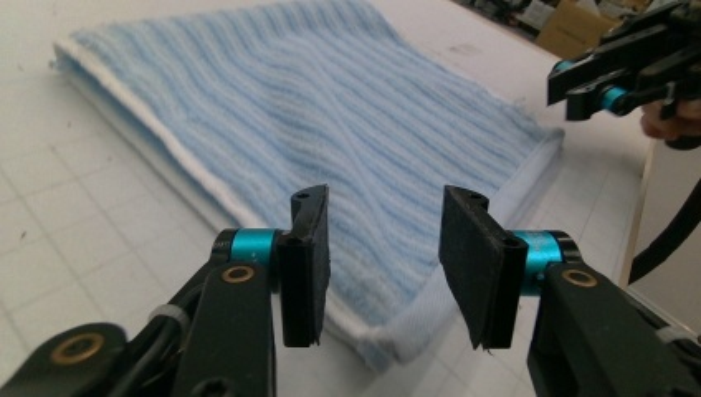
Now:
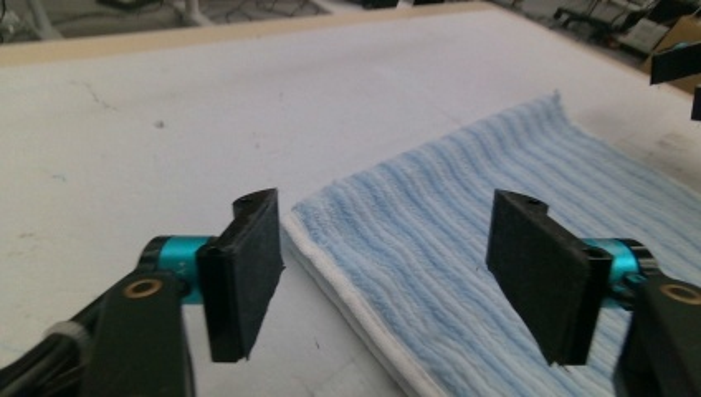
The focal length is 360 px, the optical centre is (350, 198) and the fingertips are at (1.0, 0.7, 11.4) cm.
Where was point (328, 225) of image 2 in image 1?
[129, 64]
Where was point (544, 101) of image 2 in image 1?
[352, 3]
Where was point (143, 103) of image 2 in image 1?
out of view
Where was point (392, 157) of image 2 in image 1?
[183, 15]
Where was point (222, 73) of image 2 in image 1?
out of view
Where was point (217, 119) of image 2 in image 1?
out of view
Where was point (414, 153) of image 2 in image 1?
[208, 16]
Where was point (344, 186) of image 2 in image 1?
[136, 28]
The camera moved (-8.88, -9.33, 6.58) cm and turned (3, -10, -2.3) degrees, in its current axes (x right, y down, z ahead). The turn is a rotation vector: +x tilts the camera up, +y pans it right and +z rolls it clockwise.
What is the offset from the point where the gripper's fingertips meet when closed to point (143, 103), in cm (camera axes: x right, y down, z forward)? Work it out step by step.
In image 1: out of view, so can't triangulate
Depth by eye ≈ 22.3 cm
Right of the camera ≈ -13.0 cm
Down from the camera ≈ -6.0 cm
Offset = (right, down, depth) − fingertips = (-13.0, -6.0, 22.3) − (1.0, 0.7, 11.4) = (-14.0, -6.7, 10.9) cm
Between the fingers? no
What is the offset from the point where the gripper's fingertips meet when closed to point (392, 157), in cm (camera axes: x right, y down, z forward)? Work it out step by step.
In image 1: (183, 15)
Lens distortion: small
Without the rotation = (183, 15) rotated by (-3, 10, 2.3) degrees = (264, 43)
Shift in x = 264 − 392 = -128 px
Pixels from centre = 264 − 350 = -86 px
Depth = (focal length × move right − pixels from centre × move ahead) / shift = (360 × (-8.88) − (-86) × 6.58) / (-128) = (-3196.8 − (-565.88)) / (-128) = -2630.92 / (-128) = 20.6 cm
Right of the camera = (x − centre x) × depth / focal length = (392 − 350) × 20.6 / 360 = 2.4 cm
Down from the camera = (y − centre y) × depth / focal length = (157 − 198) × 20.6 / 360 = -2.3 cm
Offset = (right, down, depth) − fingertips = (2.4, -2.3, 20.6) − (1.0, 0.7, 11.4) = (1.4, -3.0, 9.2) cm
Between the fingers? no
